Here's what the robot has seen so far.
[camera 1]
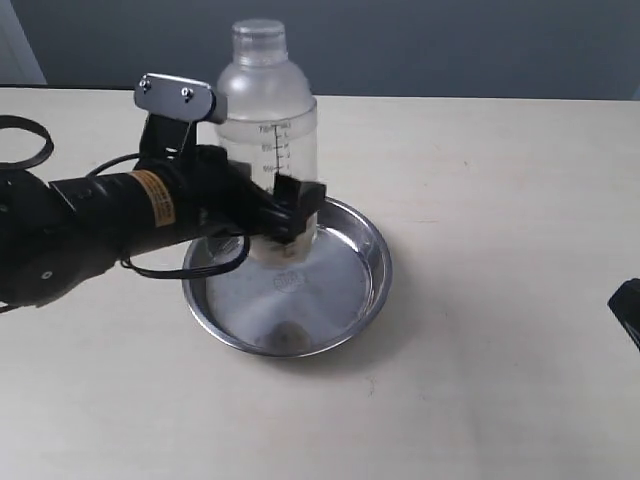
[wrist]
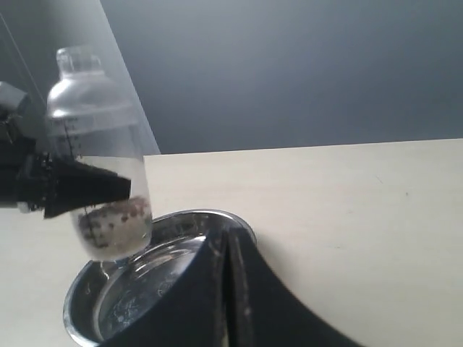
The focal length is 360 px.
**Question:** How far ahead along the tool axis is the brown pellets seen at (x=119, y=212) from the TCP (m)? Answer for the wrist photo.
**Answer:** 0.154 m

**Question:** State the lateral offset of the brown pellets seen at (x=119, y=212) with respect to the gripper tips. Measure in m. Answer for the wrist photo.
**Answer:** left: 0.087 m

